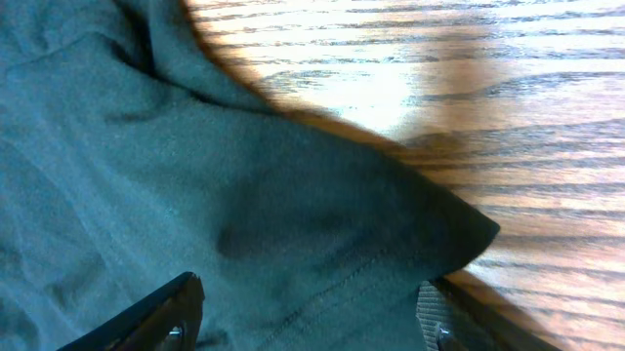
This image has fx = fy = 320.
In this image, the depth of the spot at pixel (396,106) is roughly 9.7 centimeters.
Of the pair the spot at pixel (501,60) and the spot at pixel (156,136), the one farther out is the spot at pixel (156,136).
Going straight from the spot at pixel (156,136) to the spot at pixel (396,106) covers 8.4 centimeters.
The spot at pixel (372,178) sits 10.0 centimeters from the camera.
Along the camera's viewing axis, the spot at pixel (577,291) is 9.6 centimeters out.
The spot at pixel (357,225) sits 10.6 centimeters from the camera.
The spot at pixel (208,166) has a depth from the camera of 11.3 centimeters.
